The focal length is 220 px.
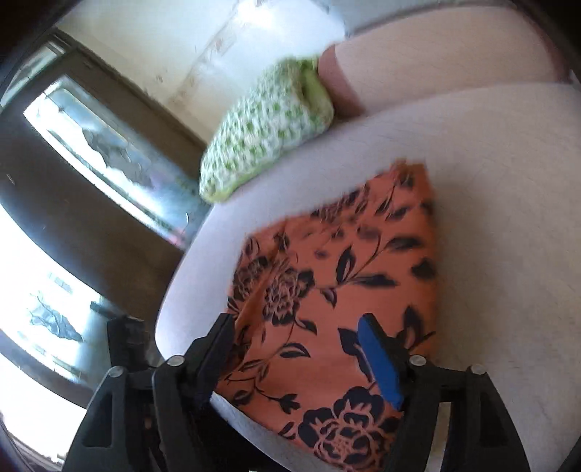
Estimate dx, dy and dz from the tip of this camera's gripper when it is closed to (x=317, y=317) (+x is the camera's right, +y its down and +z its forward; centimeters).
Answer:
(1.9, 1.6, 4.8)

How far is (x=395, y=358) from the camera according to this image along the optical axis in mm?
74

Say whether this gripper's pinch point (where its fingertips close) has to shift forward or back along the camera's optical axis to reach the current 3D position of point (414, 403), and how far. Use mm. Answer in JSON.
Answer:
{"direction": "back", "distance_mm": 79}

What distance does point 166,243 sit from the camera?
1.004 meters

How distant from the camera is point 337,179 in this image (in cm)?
37.3

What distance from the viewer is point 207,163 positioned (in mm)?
607

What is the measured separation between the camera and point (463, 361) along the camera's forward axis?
0.113m

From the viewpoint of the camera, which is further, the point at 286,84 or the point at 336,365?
the point at 286,84

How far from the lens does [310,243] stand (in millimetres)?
240

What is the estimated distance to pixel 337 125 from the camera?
0.521 meters

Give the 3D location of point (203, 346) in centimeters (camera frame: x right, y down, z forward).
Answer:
(-3.7, 3.9, 8.3)

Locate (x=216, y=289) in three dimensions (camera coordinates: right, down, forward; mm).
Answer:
(-152, 71, 428)

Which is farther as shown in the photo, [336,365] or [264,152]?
[264,152]

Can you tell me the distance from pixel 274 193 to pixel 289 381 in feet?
1.426

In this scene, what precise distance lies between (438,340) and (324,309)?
99 mm

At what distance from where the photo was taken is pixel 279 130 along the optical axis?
19.20 inches

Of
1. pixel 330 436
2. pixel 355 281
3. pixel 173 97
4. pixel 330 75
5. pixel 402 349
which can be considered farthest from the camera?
pixel 173 97

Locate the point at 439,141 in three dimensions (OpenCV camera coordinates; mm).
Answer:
(222, -170, 252)

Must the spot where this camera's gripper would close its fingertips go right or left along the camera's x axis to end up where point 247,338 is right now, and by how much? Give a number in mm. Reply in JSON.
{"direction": "left", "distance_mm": 47}

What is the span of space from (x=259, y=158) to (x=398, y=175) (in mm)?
431

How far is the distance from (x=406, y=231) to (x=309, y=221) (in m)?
0.125

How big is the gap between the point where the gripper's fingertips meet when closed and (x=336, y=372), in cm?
5.7

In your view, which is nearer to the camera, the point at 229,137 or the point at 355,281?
the point at 355,281

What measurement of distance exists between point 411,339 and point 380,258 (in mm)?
70

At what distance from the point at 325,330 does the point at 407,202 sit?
0.434 feet

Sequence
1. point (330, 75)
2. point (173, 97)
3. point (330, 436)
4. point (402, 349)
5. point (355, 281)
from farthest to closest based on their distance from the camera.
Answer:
point (173, 97) > point (330, 75) > point (355, 281) > point (330, 436) > point (402, 349)

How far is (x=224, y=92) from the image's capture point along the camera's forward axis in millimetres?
786
